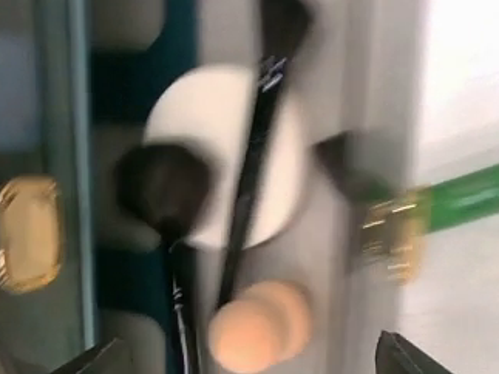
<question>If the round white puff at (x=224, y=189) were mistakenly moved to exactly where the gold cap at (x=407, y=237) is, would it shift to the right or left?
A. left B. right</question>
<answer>B</answer>
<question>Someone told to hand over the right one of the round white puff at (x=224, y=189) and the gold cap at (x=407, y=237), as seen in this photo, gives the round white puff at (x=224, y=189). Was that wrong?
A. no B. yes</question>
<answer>B</answer>
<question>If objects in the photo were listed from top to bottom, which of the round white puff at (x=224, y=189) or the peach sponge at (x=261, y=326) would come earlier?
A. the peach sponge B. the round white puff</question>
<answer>B</answer>
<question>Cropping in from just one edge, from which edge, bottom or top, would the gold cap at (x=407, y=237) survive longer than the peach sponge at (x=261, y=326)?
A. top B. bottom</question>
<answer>B</answer>
